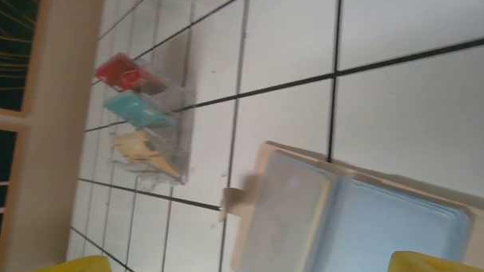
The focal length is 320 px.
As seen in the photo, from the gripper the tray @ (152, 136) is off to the left.
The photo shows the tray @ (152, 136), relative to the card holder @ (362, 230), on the left.
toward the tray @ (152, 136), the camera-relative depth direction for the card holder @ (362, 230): farther
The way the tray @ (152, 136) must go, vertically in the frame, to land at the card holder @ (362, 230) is down.
